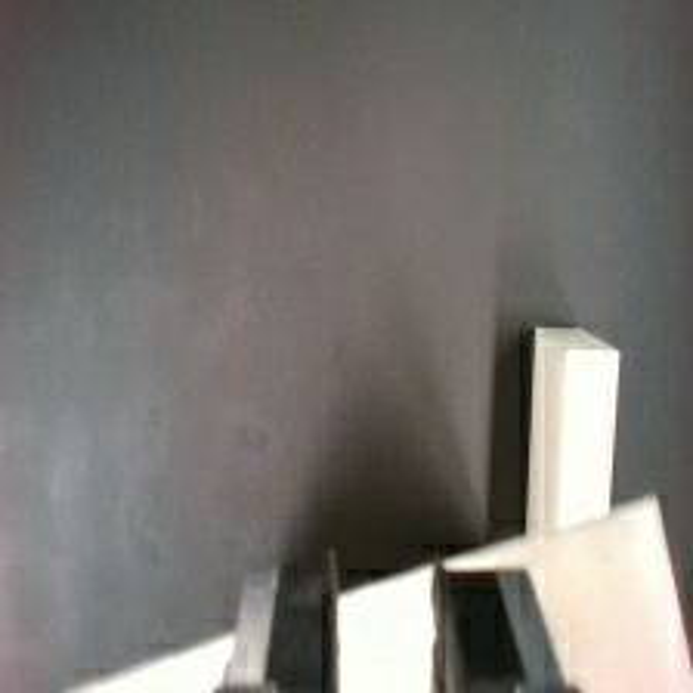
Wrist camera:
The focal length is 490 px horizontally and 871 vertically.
[INFO] point (326, 502) distance to camera: 8.7 in
[INFO] pixel of the upright white post: (573, 428)
